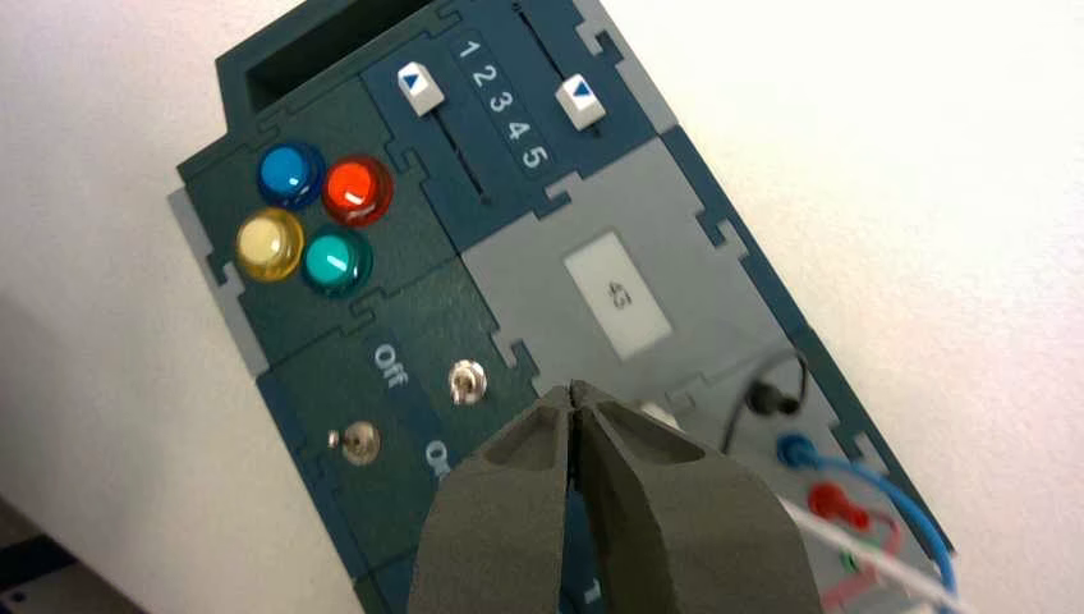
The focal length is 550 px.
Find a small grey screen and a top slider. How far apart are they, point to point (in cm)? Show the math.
Small grey screen: pixel (620, 294), depth ≈ 22.5 cm
Top slider: pixel (580, 104), depth ≈ 21.8 cm
Difference in the image plane ≈ 7.8 cm
Depth difference = 22.5 - 21.8 = 0.7 cm
Distance = √(difference in the image plane² + depth difference²) = √(7.8² + 0.7²) = 7.8 cm
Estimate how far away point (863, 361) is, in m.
0.29
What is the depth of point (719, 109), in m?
0.31
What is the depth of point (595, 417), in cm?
10.2
